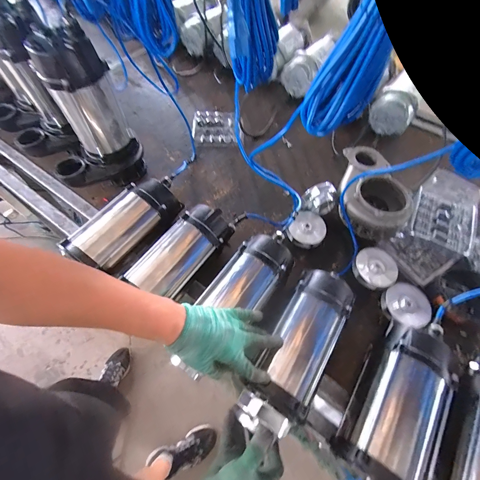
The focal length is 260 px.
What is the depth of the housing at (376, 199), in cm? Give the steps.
Opposite edges: (370, 147), (370, 240)
Actual size ≈ 25.4 cm
Apparent size = 240 - 147 = 93 px
Depth = focal length × actual size / apparent size = 260 × 25.4 / 93 = 71.0 cm
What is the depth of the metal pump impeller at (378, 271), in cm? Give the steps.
Opposite edges: (352, 268), (398, 268)
Actual size ≈ 10.8 cm
Apparent size = 398 - 352 = 46 px
Depth = focal length × actual size / apparent size = 260 × 10.8 / 46 = 61.0 cm
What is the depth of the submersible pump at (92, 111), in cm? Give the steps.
Opposite edges: (68, 14), (111, 182)
Actual size ≈ 41.2 cm
Apparent size = √((111 - 68)² + (182 - 14)²) = 173 px
Depth = focal length × actual size / apparent size = 260 × 41.2 / 173 = 61.9 cm
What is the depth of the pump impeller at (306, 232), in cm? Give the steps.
Opposite edges: (319, 215), (297, 246)
Actual size ≈ 9.6 cm
Apparent size = √((319 - 297)² + (246 - 215)²) = 38 px
Depth = focal length × actual size / apparent size = 260 × 9.6 / 38 = 65.7 cm
